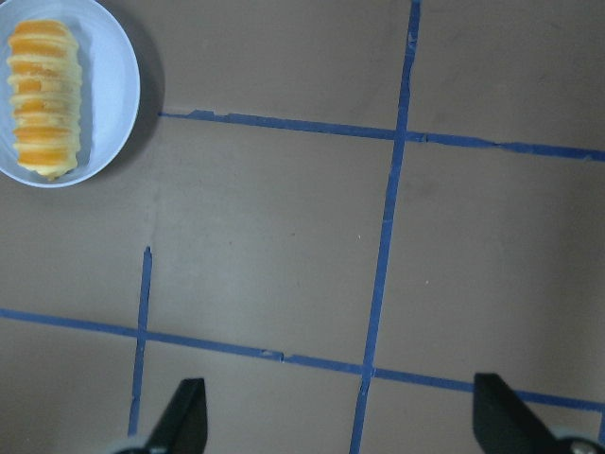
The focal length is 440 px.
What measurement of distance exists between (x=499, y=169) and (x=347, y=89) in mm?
168

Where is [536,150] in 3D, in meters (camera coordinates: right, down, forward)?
(0.218, -0.070, 0.418)

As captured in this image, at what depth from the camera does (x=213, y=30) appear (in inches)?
17.49

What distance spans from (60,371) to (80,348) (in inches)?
1.51

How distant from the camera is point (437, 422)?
449 millimetres

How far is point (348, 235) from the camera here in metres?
0.444

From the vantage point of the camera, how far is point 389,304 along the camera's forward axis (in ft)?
1.460

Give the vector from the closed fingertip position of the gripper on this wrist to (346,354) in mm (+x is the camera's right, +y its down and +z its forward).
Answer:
(29, 75, 294)

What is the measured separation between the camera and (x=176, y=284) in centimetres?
46.9

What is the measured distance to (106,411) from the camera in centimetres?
49.0

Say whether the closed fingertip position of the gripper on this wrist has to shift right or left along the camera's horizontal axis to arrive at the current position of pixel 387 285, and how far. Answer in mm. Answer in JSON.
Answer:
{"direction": "right", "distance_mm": 69}

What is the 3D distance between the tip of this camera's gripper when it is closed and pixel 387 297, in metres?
0.294

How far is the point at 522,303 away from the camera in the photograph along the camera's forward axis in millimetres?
430

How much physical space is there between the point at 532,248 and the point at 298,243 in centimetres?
23.0

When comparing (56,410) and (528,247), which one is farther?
(56,410)

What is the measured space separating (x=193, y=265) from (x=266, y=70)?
0.708 ft

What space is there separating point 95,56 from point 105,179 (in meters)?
0.128

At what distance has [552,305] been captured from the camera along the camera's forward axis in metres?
0.427

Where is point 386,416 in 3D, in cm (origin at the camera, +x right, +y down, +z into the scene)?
(8.1, 20.0, 45.4)

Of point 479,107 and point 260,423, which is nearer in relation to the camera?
point 479,107

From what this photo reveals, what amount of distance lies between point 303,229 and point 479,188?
7.00 inches

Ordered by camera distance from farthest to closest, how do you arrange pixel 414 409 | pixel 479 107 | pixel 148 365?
pixel 148 365, pixel 414 409, pixel 479 107

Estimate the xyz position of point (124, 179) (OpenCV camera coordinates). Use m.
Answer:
(-0.197, -0.048, 0.467)

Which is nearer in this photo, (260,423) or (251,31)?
(251,31)

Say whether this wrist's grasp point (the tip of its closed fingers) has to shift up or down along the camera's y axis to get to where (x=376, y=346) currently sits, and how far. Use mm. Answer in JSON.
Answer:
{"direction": "down", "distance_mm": 66}

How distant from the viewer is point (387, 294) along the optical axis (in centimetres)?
44.4

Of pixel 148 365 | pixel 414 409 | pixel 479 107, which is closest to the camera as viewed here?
pixel 479 107
